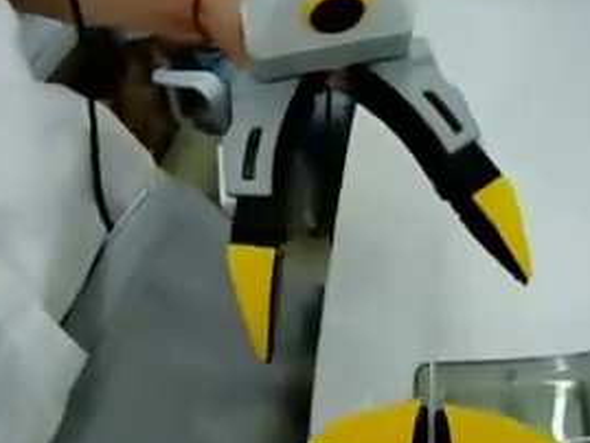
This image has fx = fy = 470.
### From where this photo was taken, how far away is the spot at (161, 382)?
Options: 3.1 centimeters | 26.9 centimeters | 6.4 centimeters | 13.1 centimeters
26.9 centimeters

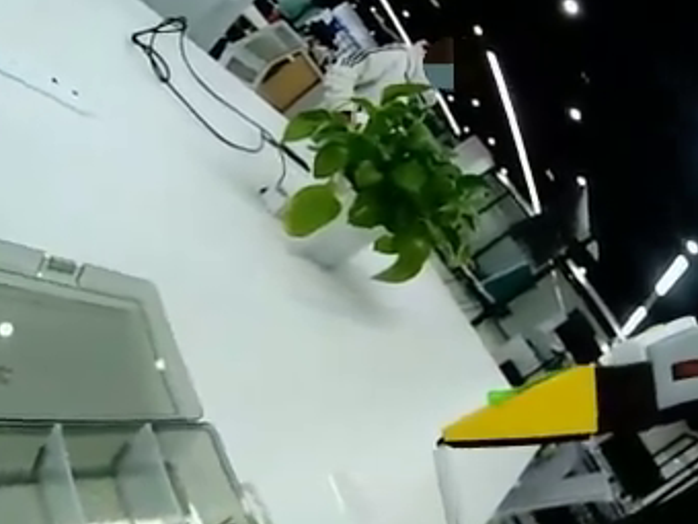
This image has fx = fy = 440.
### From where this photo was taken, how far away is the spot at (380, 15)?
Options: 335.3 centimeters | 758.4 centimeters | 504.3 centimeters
504.3 centimeters

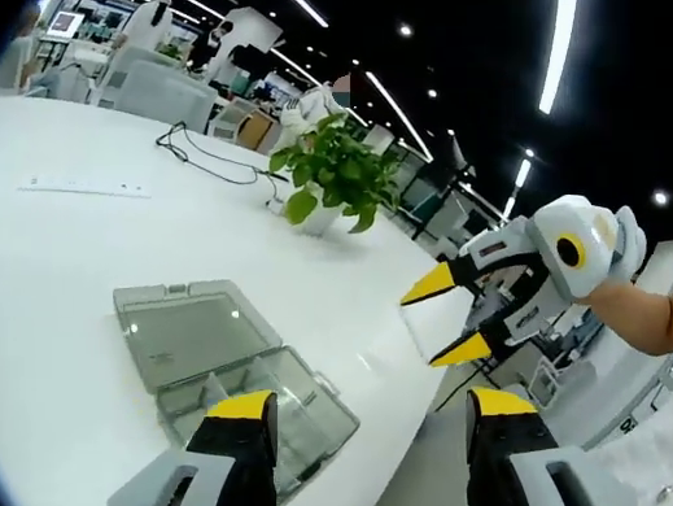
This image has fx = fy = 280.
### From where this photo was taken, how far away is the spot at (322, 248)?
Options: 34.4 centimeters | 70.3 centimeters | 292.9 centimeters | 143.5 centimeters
70.3 centimeters

